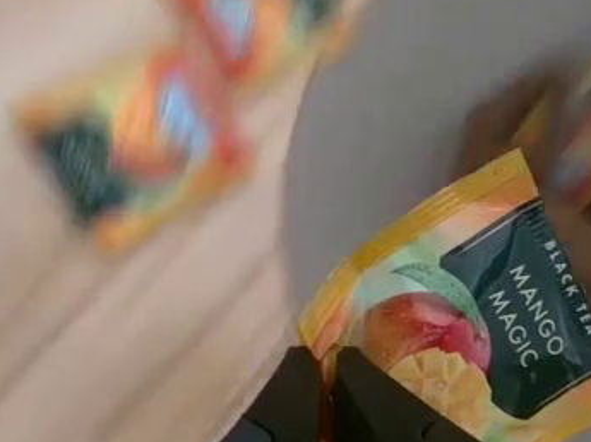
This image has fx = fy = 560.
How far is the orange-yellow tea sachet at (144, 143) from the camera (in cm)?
22.5
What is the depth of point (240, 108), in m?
0.239
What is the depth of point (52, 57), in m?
0.214
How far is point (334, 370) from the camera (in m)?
0.094
